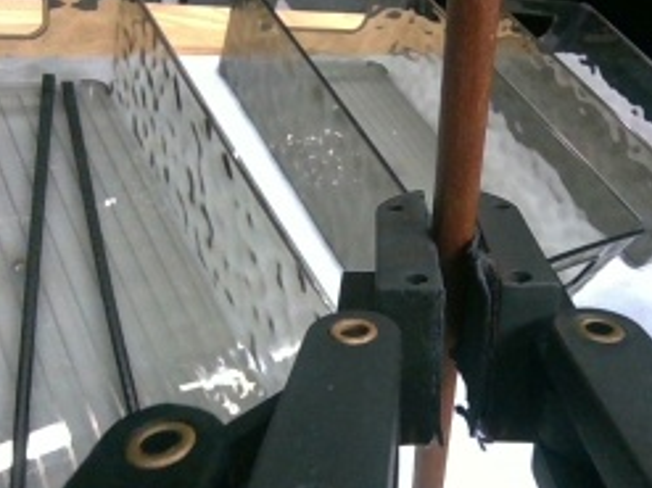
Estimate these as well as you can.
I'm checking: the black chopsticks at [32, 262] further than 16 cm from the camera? Yes
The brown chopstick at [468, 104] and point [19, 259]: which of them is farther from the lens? Point [19, 259]
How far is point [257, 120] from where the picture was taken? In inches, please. 14.8 in
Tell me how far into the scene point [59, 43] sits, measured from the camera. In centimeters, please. 33.1 cm
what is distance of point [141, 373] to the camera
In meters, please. 0.252 m
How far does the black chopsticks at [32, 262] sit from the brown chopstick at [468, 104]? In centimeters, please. 24.0 cm
